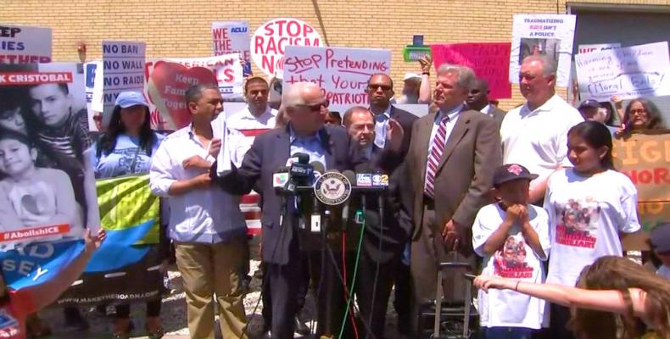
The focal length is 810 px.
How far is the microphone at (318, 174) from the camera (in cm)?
462.7
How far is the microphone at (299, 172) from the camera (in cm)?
444.1
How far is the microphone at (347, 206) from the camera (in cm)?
448.8
